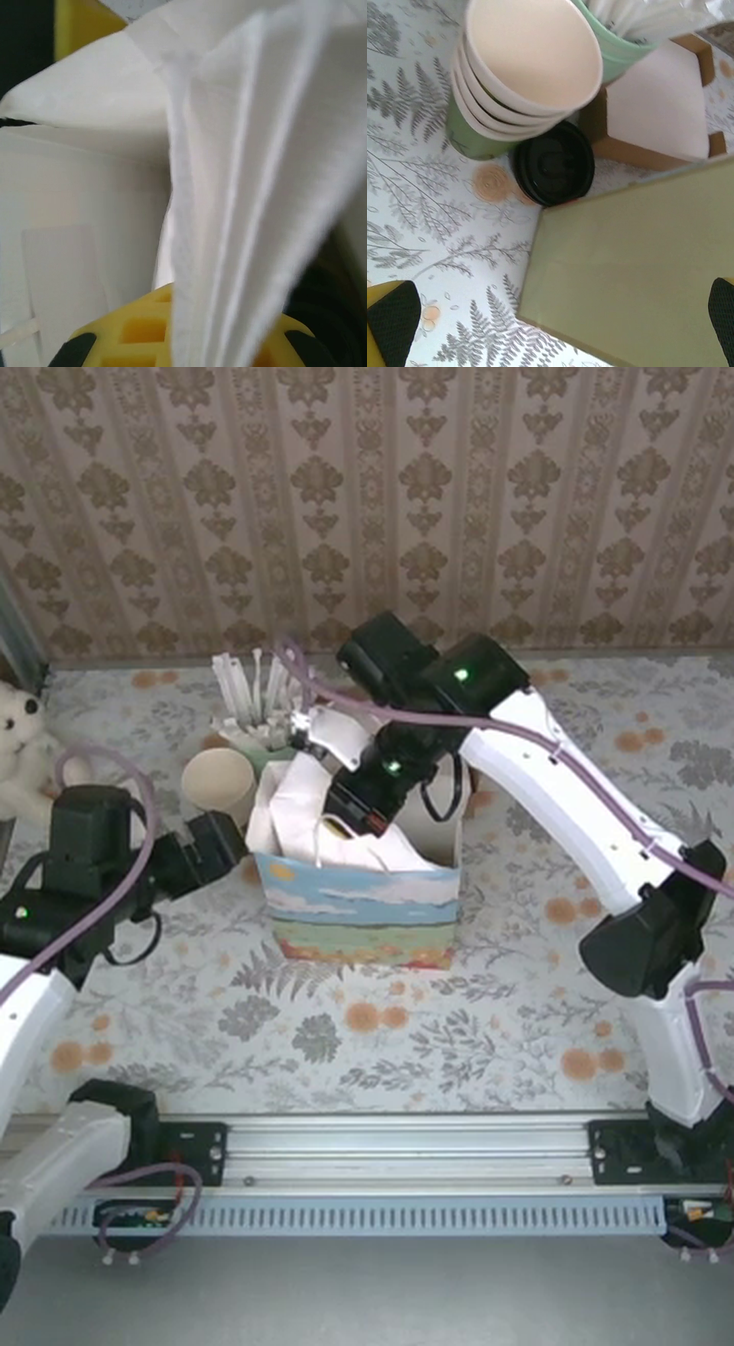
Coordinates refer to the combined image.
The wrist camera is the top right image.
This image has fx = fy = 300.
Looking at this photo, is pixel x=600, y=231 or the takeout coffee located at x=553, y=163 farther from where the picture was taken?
the takeout coffee located at x=553, y=163
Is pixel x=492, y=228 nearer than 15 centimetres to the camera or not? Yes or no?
no
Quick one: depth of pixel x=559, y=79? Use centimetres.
19.6 centimetres
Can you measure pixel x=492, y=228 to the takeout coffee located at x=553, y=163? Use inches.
3.6 inches
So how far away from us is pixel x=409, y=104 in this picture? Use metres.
0.285 metres
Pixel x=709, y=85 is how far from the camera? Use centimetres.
53.4 centimetres
